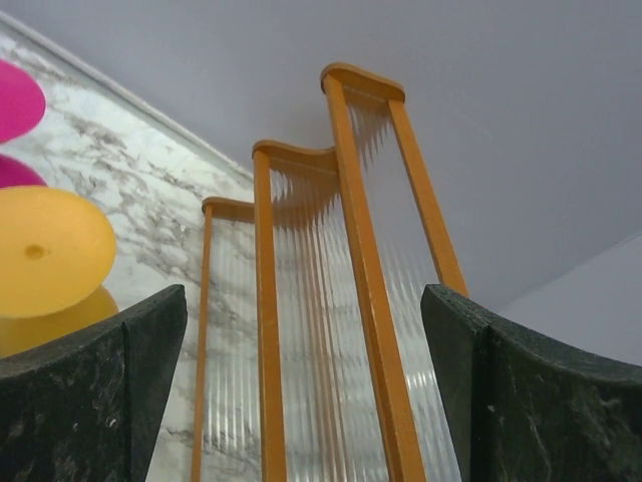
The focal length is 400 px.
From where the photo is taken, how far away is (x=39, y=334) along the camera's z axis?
237 mm

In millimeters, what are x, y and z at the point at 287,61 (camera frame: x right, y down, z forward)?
(-51, -261, 568)

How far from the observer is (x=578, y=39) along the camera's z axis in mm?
433

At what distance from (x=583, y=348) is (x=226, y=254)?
1.736 ft

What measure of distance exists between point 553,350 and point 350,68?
0.418 m

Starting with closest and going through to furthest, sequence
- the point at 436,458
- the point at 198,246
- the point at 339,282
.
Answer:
the point at 436,458 < the point at 198,246 < the point at 339,282

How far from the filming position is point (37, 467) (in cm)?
7.1

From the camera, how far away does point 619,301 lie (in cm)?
52.5

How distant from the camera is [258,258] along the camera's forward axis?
0.436 m

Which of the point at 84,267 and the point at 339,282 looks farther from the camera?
the point at 339,282

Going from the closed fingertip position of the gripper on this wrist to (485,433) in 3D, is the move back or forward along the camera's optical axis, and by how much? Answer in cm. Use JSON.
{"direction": "back", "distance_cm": 5.3}

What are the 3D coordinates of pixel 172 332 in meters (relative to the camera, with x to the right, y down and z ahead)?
(-0.051, 0.030, 0.133)

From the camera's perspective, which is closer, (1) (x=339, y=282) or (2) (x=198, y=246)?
(2) (x=198, y=246)

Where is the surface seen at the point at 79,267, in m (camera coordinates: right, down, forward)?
(-0.126, 0.013, 0.203)

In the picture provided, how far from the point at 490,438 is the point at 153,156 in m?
0.667

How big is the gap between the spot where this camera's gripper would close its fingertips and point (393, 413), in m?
0.144

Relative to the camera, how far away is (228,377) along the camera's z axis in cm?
50.7

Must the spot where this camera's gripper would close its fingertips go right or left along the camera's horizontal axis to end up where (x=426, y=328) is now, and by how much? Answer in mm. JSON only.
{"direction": "right", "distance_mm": 45}

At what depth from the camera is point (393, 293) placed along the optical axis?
1.050 feet

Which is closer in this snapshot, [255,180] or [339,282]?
[255,180]

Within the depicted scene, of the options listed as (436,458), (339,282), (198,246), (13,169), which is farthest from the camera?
(339,282)

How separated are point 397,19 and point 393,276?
1.111 feet

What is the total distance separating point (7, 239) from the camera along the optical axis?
0.197 meters

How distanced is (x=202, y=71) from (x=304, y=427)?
553mm

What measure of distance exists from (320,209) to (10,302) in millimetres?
491

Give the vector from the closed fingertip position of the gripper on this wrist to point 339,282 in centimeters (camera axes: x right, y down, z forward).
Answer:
(3.5, 4.9, 51.7)

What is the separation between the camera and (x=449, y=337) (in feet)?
0.394
